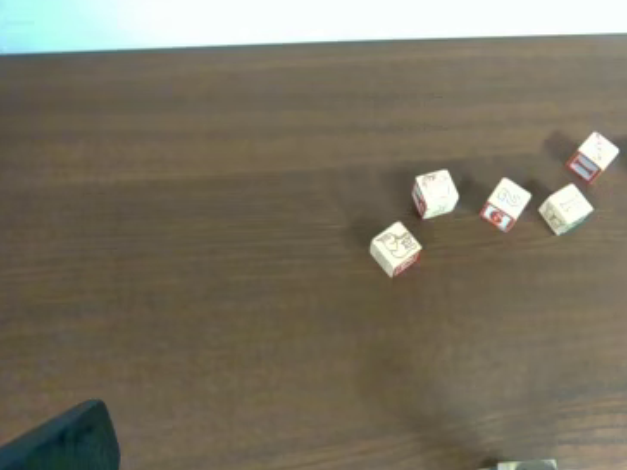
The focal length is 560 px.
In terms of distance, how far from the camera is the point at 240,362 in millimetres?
454

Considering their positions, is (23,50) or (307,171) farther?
(23,50)

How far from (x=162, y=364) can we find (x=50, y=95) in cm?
28.4

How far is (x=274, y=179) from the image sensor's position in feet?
1.705

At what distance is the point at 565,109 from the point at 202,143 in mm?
364

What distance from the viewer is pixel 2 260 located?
0.494m

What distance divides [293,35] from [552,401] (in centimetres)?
42.6

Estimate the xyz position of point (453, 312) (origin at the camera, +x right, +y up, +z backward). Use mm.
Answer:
(120, -66, -465)

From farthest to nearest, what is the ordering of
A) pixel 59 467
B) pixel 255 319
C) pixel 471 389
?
pixel 255 319
pixel 471 389
pixel 59 467

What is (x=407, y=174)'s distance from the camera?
1.703 feet

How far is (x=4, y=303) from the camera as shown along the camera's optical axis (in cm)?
47.9

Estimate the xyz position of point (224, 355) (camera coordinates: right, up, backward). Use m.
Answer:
(-0.068, -0.095, -0.457)

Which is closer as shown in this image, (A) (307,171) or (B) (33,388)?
(B) (33,388)

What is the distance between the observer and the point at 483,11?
1.811 ft

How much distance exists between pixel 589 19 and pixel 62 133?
544 millimetres

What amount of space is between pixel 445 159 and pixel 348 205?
0.348ft

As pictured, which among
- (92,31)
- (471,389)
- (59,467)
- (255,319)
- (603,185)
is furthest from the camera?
(92,31)

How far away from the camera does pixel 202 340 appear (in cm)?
46.2

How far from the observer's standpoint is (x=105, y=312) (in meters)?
0.474

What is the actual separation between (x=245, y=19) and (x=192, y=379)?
0.338 metres

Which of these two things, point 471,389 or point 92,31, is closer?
point 471,389

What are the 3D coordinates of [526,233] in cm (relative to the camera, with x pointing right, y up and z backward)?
(19.5, 0.2, -49.3)

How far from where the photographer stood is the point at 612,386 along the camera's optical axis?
43.6cm
